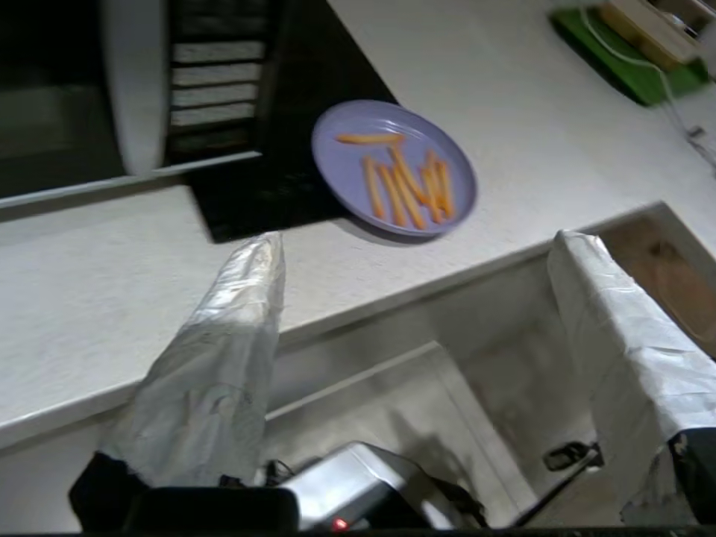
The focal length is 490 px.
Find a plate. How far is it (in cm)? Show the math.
Location: (344, 164)
Edges: (314, 126), (470, 211)
Apparent span = √((470 − 314)² + (211 − 126)²) = 178 px
Real span ≈ 19.6 cm
Depth = focal length × real span ÷ apparent span = 490 × 19.6 ÷ 178 = 54.0 cm
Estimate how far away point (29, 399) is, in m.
0.32
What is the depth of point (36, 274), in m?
0.36
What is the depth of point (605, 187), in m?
0.69
